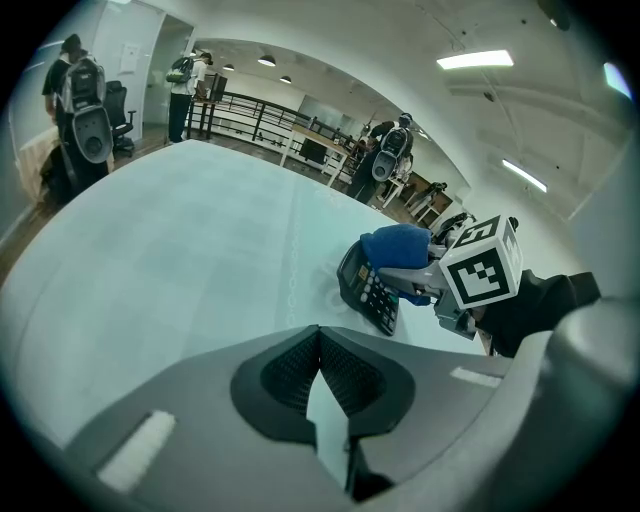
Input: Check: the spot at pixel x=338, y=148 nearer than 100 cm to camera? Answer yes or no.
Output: no
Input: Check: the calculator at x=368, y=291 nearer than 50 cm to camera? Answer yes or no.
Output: yes
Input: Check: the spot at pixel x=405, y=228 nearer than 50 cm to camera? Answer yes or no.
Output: yes
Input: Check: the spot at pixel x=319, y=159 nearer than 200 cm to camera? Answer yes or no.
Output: no
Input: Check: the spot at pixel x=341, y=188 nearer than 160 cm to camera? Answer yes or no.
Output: no
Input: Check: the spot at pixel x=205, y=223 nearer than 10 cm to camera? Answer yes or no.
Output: no
